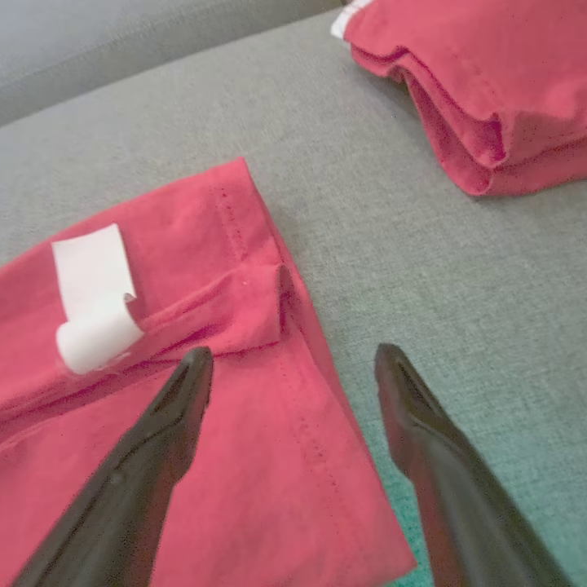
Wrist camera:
Tell me if the white tag seen at <96, 335> is wider than 6 centimetres. Answer: no
